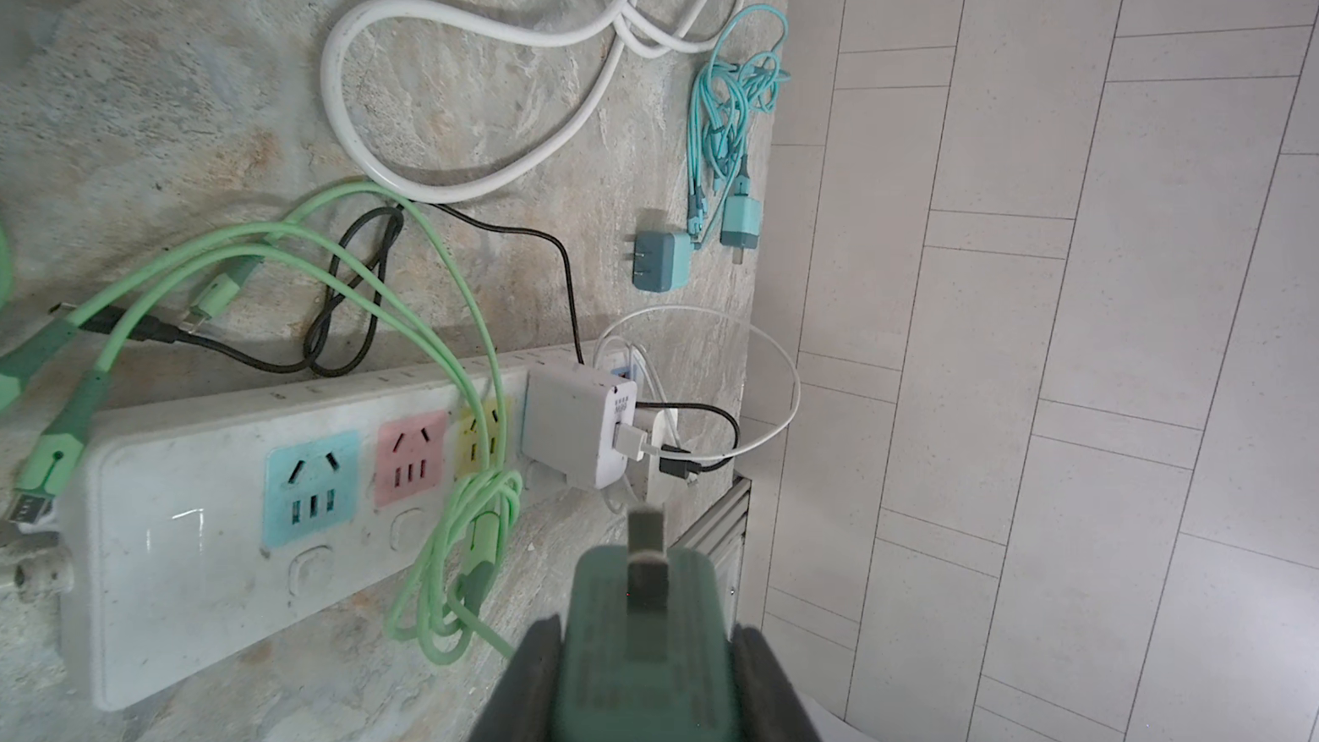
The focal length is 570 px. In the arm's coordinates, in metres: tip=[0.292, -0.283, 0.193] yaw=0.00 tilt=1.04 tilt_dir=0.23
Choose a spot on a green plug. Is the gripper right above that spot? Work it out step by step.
Green plug: pixel (643, 716)
Where the gripper would land: (183, 433)
Error right in the image ≈ -0.018 m (measured parallel to the ground, though from here the point appears right of the landing spot)
Error up in the image ≈ 0.012 m (measured parallel to the ground, though from here the point appears below the landing spot)
Image right, in the arm's axes = (cos(yaw), sin(yaw)) = (cos(0.00), sin(0.00)) = (1.000, 0.000)
Image up, in the arm's axes = (-sin(yaw), cos(yaw)) = (0.000, 1.000)
Move = error right × image right + error up × image up = -0.018 × (1.000, 0.000) + 0.012 × (0.000, 1.000) = (-0.018, 0.012) m
Target = tip + move = (0.292, -0.283) + (-0.018, 0.012) = (0.274, -0.271) m
Length of the move = √((-0.018)² + 0.012²) = 0.022 m
Lined up (within 0.02 m)? 0.022 ≥ 0.02, so no
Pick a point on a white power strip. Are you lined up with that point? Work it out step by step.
White power strip: pixel (200, 574)
Where the gripper would land: (183, 433)
Error right in the image ≈ -0.003 m
Error up in the image ≈ -0.045 m
Image right, in the arm's axes = (cos(yaw), sin(yaw)) = (cos(0.00), sin(0.00)) = (1.000, 0.000)
Image up, in the arm's axes = (-sin(yaw), cos(yaw)) = (0.000, 1.000)
Move = error right × image right + error up × image up = -0.003 × (1.000, 0.000) + (-0.045) × (0.000, 1.000) = (-0.003, -0.045) m
Target = tip + move = (0.292, -0.283) + (-0.003, -0.045) = (0.289, -0.328) m
Length of the move = √((-0.003)² + (-0.045)²) = 0.045 m
Lined up (within 0.02 m)? 0.045 ≥ 0.02, so no
